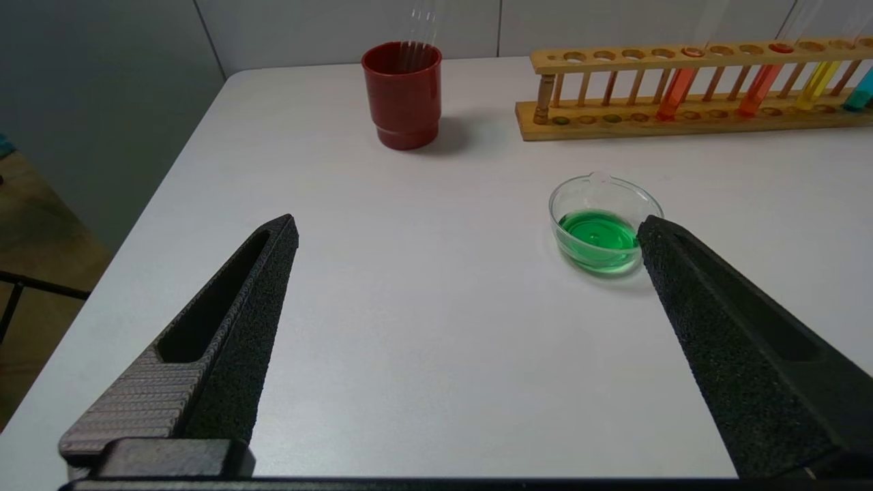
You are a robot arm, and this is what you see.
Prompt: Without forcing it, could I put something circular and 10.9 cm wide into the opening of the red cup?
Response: Nope

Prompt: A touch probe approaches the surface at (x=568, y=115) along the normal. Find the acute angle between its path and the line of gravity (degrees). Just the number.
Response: 1

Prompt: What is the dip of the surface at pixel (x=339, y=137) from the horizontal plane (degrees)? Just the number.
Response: 0

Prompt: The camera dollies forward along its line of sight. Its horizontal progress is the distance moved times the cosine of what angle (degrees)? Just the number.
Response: 47

